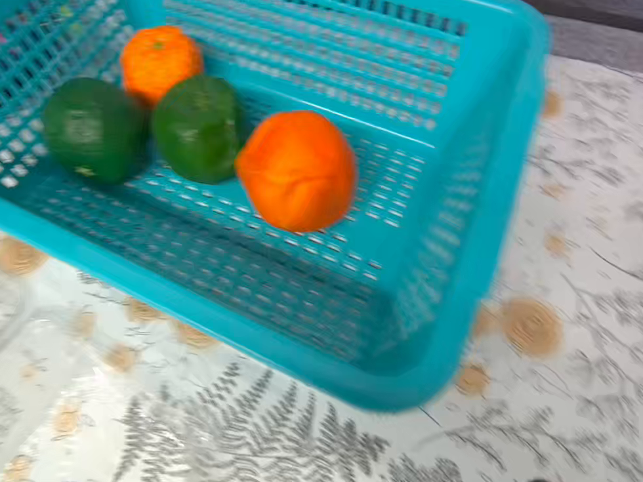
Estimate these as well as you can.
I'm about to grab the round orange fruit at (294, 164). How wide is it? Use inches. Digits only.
2.9

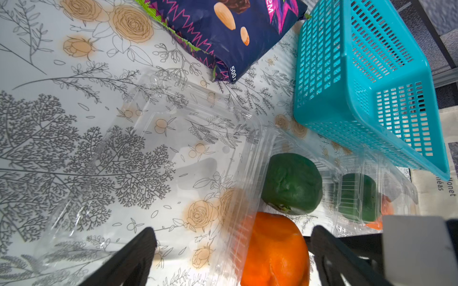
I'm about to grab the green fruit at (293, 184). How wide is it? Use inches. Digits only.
2.4

